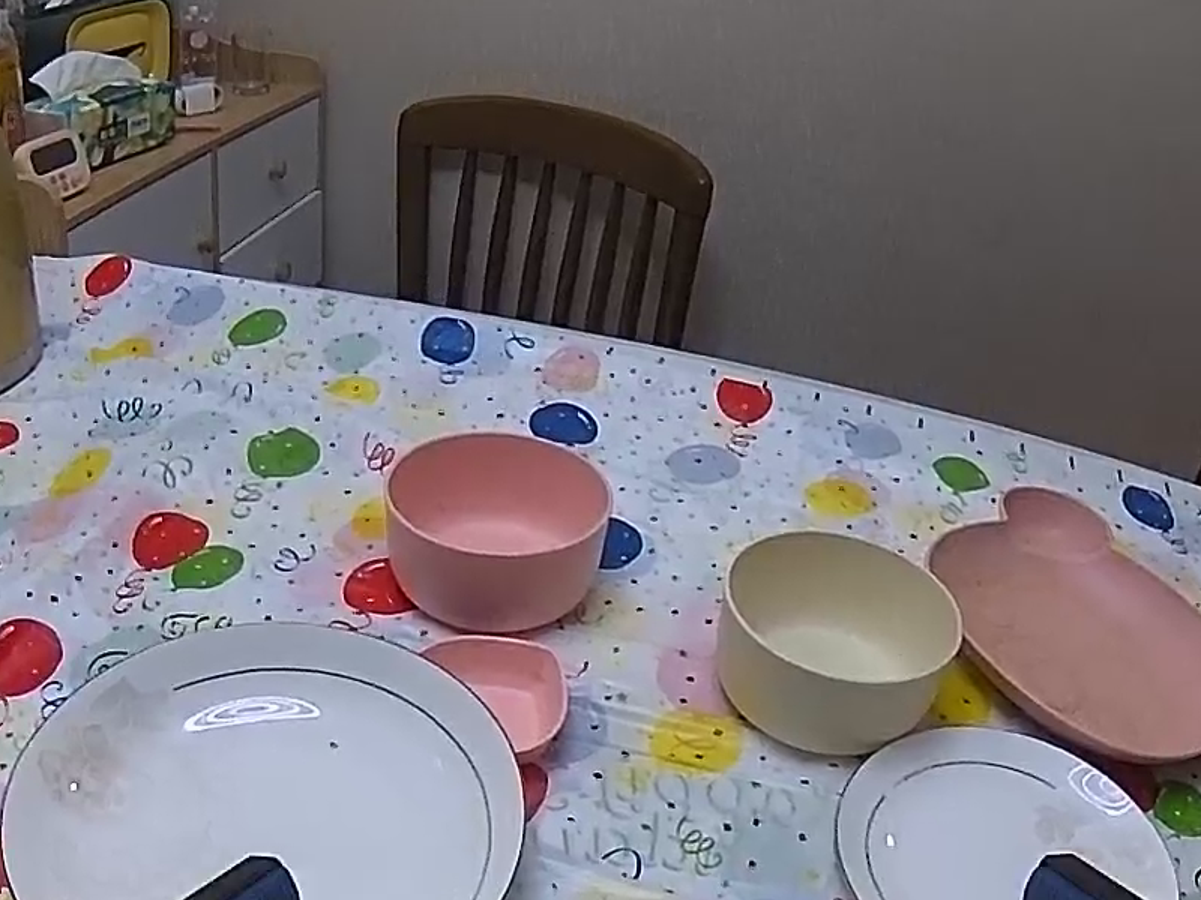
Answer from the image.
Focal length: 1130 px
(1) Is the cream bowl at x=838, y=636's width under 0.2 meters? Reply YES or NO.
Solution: YES
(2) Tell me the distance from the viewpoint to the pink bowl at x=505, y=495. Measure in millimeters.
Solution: 585 millimeters
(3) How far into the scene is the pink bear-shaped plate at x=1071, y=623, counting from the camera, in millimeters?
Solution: 608 millimeters
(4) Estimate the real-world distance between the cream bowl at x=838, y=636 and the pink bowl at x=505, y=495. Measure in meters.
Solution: 0.187 meters
